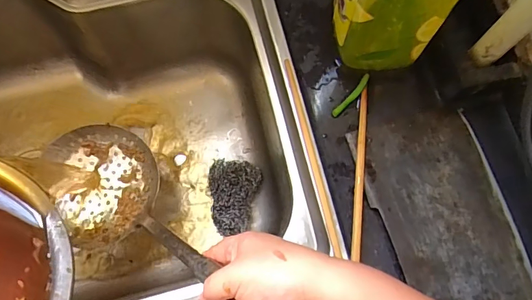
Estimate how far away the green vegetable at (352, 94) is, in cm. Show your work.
Edges: (369, 76), (333, 117)
Actual size ≈ 5.4 cm
Apparent size = √((369 - 333)² + (117 - 76)²) = 55 px
Focal length ≈ 410 px
Distance = focal length × actual size / apparent size = 410 × 5.4 / 55 = 40.3 cm
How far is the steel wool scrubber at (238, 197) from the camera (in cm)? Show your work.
Edges: (235, 160), (235, 234)
Actual size ≈ 9.9 cm
Apparent size = 234 - 160 = 74 px
Distance = focal length × actual size / apparent size = 410 × 9.9 / 74 = 54.9 cm
